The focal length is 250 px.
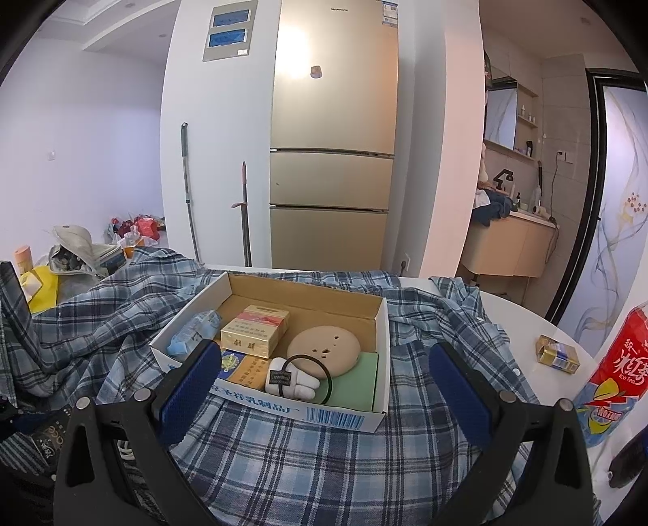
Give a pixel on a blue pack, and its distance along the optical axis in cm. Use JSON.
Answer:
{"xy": [190, 336], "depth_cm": 22.8}

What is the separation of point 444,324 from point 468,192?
1081mm

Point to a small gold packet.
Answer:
(557, 354)

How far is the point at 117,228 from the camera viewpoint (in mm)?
2114

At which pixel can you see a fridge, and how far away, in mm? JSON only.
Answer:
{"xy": [332, 162], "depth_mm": 970}

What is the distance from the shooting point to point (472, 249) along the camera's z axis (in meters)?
1.276

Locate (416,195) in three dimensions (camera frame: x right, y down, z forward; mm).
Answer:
(546, -440, 1342)

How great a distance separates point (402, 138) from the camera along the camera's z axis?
1.374 meters

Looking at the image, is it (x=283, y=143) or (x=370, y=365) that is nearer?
(x=370, y=365)

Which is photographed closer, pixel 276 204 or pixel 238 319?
pixel 238 319

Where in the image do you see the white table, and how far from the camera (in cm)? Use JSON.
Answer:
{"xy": [523, 320], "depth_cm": 35.6}

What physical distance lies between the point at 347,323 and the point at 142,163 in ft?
11.226

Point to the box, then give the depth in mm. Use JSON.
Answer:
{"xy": [298, 413], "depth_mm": 193}

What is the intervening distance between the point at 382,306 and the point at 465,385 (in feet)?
0.846

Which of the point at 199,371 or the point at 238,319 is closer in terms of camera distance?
the point at 199,371

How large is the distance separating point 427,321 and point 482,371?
4.58 inches

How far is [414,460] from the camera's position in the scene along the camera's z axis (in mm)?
163

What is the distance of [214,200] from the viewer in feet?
5.023

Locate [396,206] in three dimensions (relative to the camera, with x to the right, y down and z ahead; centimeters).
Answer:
(49.0, -42.3, 158.0)

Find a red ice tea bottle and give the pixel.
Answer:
[612,372]

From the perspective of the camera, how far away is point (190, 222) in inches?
62.46

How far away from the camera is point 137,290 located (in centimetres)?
33.2

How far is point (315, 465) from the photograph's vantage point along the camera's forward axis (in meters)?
0.161
